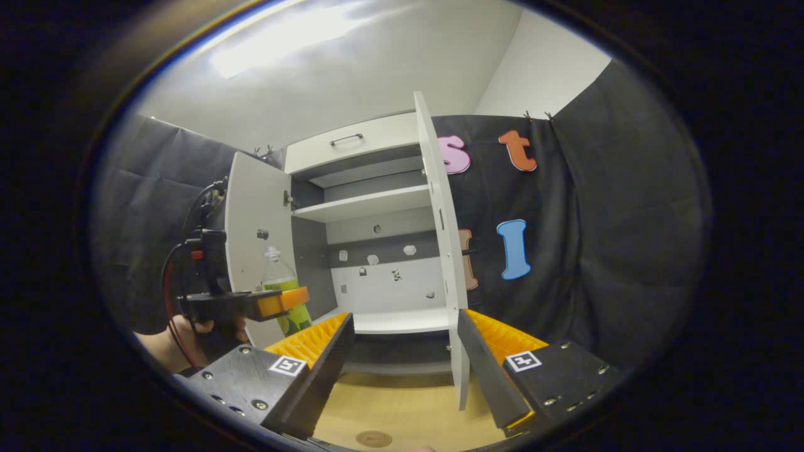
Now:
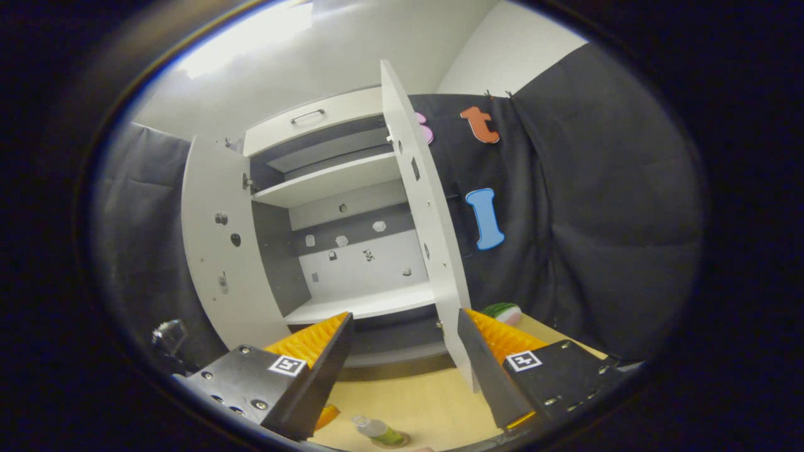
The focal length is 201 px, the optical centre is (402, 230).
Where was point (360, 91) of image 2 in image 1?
[399, 116]
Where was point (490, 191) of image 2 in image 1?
[522, 222]
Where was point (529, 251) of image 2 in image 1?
[552, 283]
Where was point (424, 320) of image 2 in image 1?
[438, 340]
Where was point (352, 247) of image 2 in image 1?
[381, 266]
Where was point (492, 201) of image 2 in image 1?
[523, 233]
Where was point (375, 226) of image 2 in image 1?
[406, 249]
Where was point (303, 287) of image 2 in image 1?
[331, 297]
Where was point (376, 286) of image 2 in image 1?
[399, 304]
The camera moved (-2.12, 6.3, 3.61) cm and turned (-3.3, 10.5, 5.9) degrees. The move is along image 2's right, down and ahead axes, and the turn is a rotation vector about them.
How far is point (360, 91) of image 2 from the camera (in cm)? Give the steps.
In image 1: (399, 116)
Lens distortion: too large to triangulate
Estimated depth ≈ 49.3 cm
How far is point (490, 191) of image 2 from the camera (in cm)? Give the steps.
In image 1: (522, 222)
Lens distortion: too large to triangulate
Estimated depth ≈ 87.5 cm
